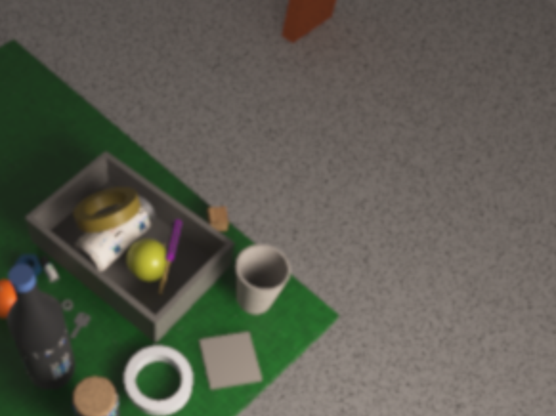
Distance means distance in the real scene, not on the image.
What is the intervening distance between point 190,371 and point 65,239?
13.29 inches

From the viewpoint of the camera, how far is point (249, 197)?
7.545 ft

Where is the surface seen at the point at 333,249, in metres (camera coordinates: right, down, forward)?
(0.174, 0.140, 2.231)

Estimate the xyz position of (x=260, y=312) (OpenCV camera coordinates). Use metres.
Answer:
(-0.032, 0.176, 1.096)

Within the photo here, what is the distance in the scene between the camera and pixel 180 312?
1053 mm

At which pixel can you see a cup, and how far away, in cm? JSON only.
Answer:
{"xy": [260, 273], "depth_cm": 110.8}

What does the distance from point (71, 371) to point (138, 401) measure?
0.117 meters

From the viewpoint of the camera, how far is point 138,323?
3.362 ft

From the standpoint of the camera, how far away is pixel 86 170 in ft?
3.688

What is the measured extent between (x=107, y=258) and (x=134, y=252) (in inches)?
1.98

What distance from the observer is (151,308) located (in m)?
1.068

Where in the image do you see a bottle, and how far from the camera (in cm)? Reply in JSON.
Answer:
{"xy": [39, 331], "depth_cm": 80.3}

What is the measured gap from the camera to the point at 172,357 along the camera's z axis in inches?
39.43

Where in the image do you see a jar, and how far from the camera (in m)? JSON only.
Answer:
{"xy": [96, 407], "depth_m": 0.859}

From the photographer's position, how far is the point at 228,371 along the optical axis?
1.023 meters

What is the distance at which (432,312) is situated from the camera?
2.153 metres
